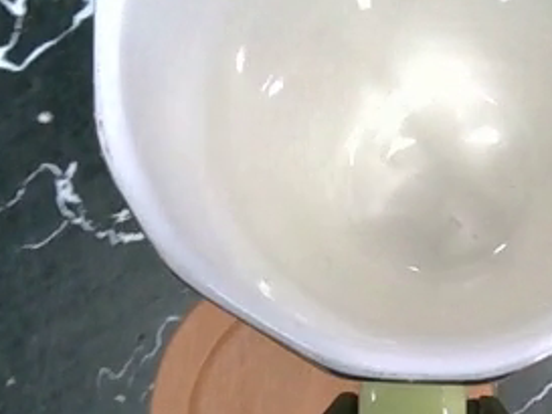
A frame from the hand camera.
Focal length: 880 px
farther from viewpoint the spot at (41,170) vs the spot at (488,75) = spot at (41,170)
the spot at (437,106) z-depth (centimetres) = 11.9
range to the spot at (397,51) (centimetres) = 12.1
